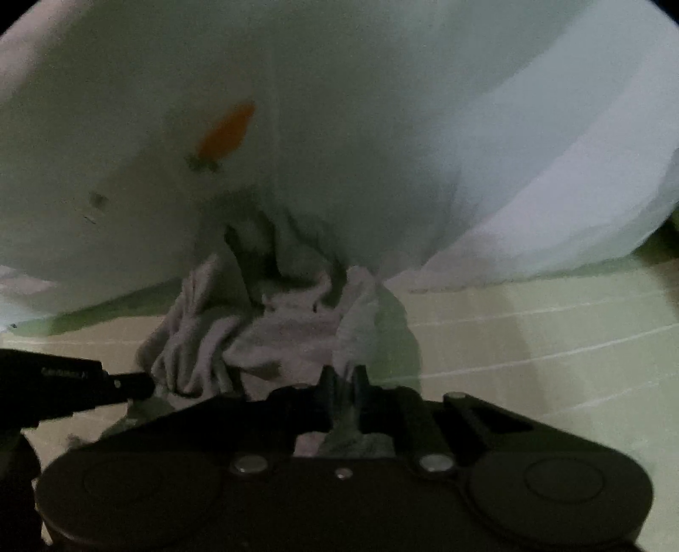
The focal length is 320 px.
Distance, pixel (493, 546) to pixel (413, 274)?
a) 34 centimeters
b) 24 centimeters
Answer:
b
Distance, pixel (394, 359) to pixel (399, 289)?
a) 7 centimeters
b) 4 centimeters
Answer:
a
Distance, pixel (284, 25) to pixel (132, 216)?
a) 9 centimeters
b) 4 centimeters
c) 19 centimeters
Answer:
c
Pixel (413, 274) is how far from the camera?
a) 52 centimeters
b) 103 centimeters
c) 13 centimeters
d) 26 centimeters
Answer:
d
